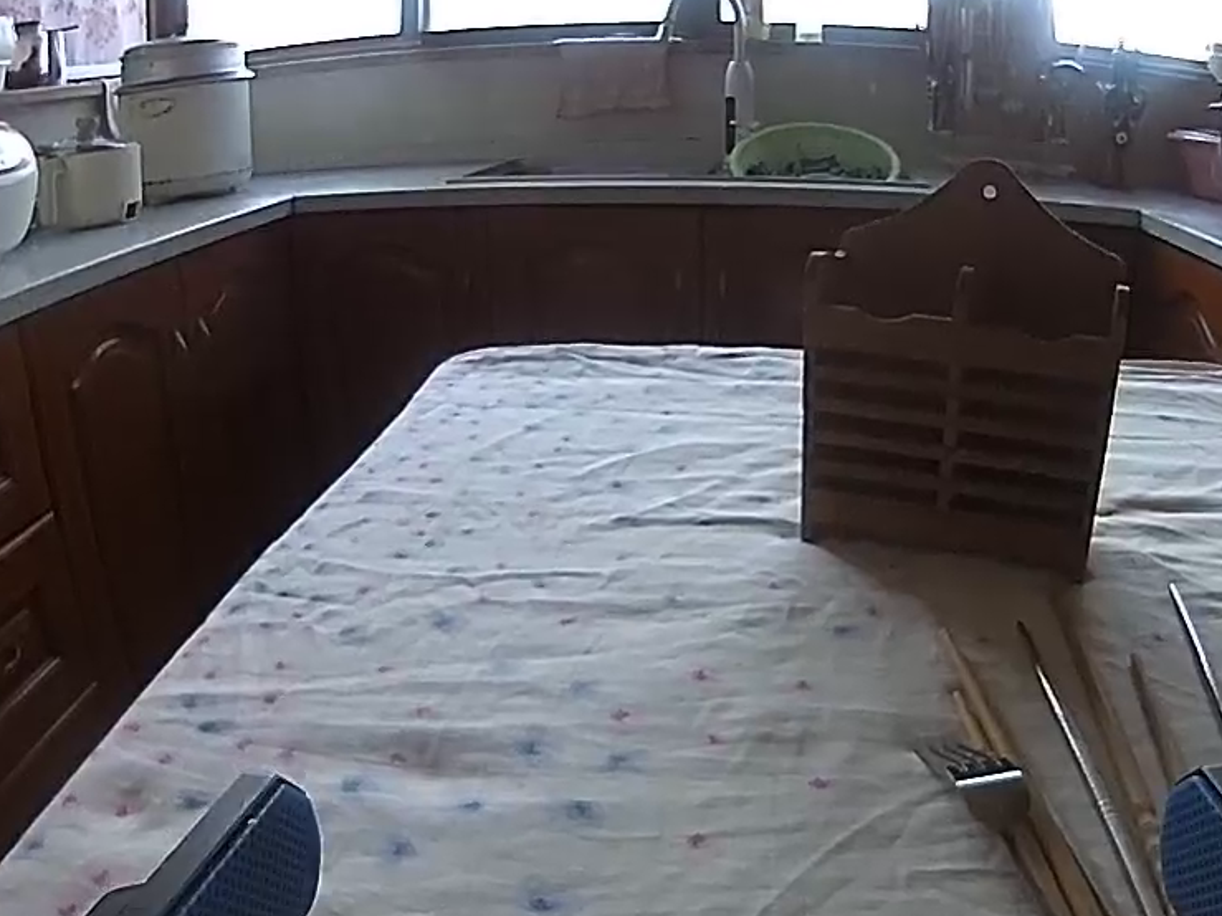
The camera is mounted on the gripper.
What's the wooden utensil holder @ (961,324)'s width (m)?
0.144
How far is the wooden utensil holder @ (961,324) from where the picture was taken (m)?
0.442
